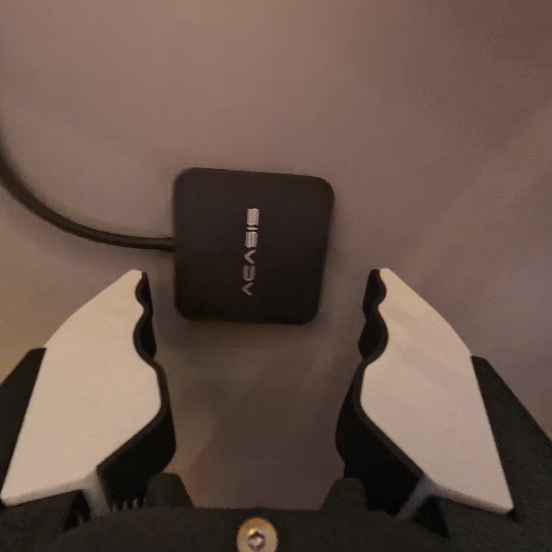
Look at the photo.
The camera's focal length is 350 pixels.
1. Find the real distance, not the image one, between the surface at (441, 384) and the surface at (453, 5).
133 mm
2. Find the real distance, not the image one, between the surface at (420, 324) and the surface at (270, 298).
65 mm
3. Find the real distance, not the image one, between the surface at (207, 345) and the surface at (115, 134).
96 mm
4. What depth would a depth sensor at the camera report for the surface at (441, 384)?
80 mm
5. Identify the one closer to the camera: the surface at (115, 134) or the surface at (207, 345).
The surface at (115, 134)
6. Between the surface at (397, 295) and the surface at (270, 298), which is further from where the shot was taken?
The surface at (270, 298)
7. How far into the scene is the surface at (420, 324), counting from the camera?
99 mm
8. What's the camera's distance to the surface at (453, 5)?
133 mm
